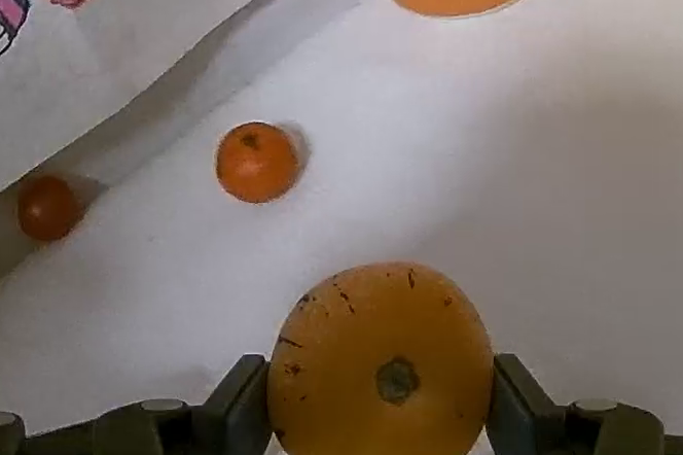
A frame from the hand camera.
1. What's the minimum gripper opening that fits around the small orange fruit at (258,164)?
0.029 m
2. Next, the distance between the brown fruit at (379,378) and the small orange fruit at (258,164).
0.149 m
